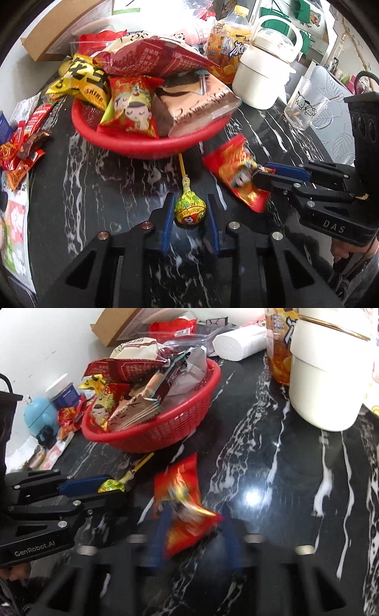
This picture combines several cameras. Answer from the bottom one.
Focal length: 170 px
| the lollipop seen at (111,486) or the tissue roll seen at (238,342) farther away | tissue roll |
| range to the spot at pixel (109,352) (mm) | 449 |
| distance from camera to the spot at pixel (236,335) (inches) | 10.5 |
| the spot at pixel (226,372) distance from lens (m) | 0.279 |
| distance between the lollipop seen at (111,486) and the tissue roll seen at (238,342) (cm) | 32.5 |
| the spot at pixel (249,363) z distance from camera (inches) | 11.4 |
